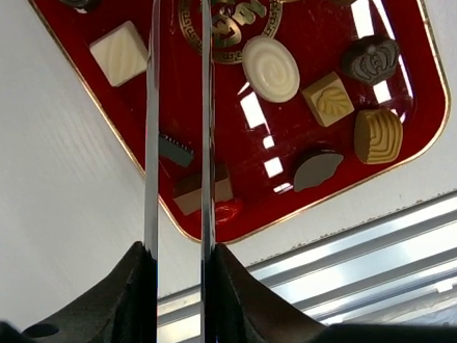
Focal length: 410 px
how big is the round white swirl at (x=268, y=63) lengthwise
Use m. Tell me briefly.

I'd say 0.038 m.

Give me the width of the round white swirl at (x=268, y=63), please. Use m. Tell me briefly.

Just about 0.026 m.

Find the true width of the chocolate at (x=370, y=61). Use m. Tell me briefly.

It measures about 0.026 m.

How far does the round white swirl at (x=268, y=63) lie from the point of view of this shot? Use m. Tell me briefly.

0.215 m, roughly.

